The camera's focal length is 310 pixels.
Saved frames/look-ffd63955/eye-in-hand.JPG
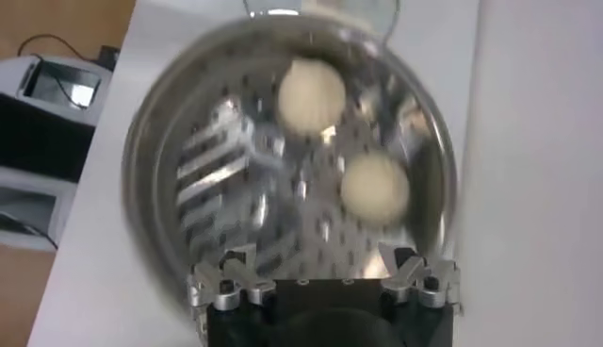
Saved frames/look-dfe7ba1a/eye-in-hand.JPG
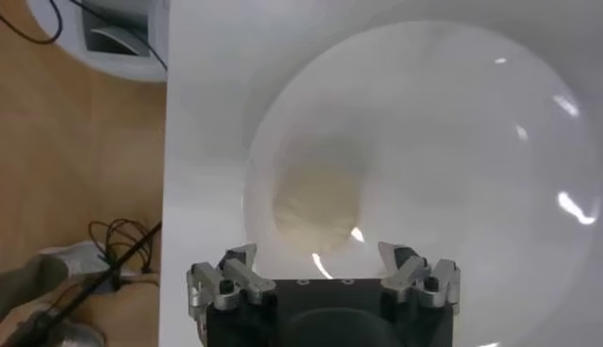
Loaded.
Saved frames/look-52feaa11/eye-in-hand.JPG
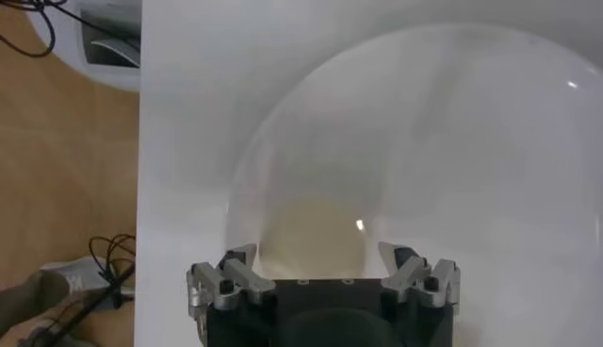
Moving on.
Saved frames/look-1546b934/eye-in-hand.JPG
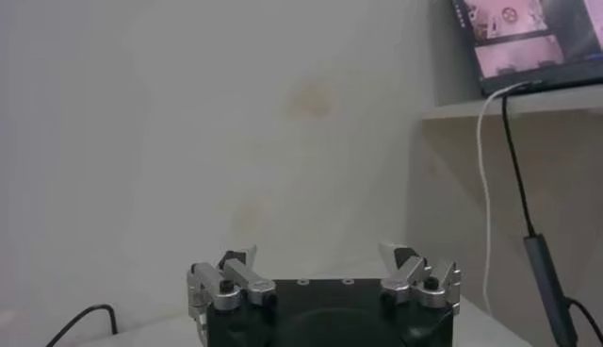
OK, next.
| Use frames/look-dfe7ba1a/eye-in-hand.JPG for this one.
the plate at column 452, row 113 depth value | 27.2cm. |
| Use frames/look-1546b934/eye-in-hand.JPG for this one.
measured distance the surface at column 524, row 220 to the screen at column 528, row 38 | 37.7cm. |
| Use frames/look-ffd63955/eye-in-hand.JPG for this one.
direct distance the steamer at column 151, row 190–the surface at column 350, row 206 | 20.2cm. |
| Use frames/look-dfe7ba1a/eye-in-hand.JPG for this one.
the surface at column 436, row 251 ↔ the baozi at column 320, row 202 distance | 12.1cm. |
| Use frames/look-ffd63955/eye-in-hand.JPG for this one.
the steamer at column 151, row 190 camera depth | 30.0cm. |
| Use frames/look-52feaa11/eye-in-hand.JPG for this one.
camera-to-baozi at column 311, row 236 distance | 23.7cm. |
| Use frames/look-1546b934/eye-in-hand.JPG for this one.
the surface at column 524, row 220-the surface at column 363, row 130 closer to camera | The surface at column 363, row 130. |
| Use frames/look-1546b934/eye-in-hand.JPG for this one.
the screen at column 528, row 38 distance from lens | 57.4cm. |
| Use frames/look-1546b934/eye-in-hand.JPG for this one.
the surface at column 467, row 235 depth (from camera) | 66.2cm. |
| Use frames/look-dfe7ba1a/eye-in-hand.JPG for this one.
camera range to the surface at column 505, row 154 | 27.7cm. |
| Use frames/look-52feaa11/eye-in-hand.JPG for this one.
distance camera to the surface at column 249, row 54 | 22.9cm. |
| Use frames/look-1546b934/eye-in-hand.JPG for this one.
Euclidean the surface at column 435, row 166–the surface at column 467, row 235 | 17.3cm. |
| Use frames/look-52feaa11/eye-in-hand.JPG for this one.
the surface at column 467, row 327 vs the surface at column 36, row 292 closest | The surface at column 467, row 327. |
